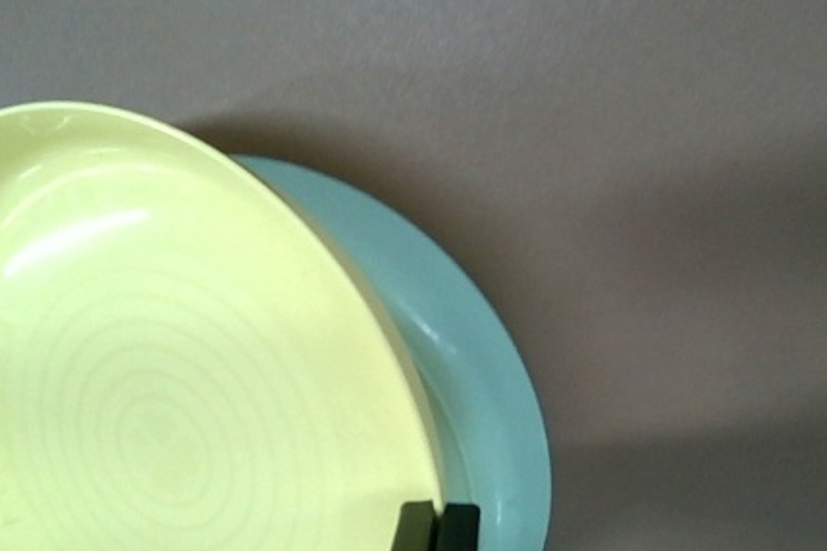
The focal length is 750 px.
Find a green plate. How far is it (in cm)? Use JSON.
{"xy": [471, 392], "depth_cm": 19.9}
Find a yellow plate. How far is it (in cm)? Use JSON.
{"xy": [141, 413], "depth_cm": 19.6}
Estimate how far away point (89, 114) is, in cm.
15.7
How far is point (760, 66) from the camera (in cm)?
16.5
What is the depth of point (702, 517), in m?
0.20
